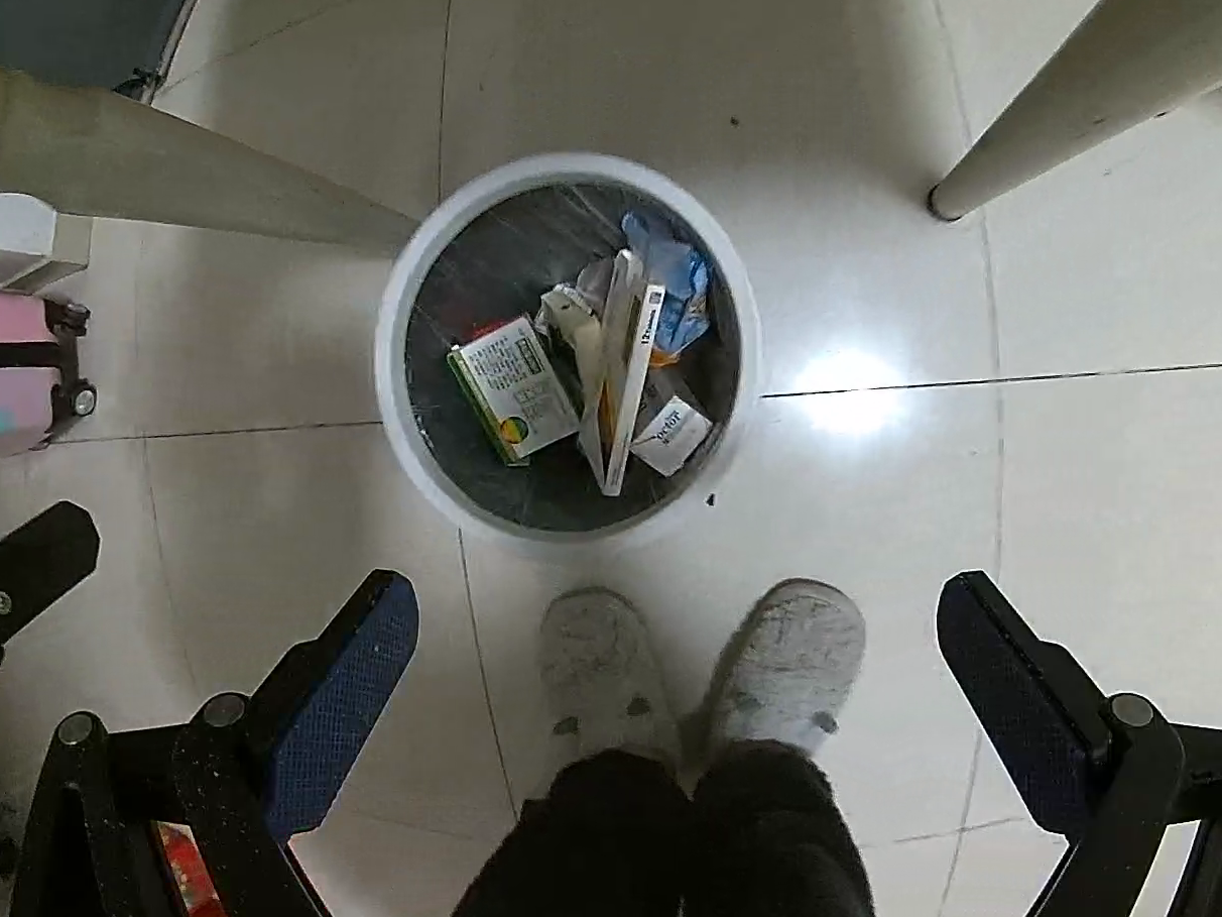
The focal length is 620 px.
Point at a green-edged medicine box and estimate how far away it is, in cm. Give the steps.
Position in the image: (512, 391)
Edges: (485, 334), (546, 446)
Size in pixels = sqrt((546 - 485)^2 + (446 - 334)^2) = 128 px
Real size: about 9.1 cm
Depth = focal length * real size / size in pixels = 620 * 9.1 / 128 = 44.1 cm
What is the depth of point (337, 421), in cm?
63.9
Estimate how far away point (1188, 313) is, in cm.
54.0
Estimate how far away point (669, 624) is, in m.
0.616
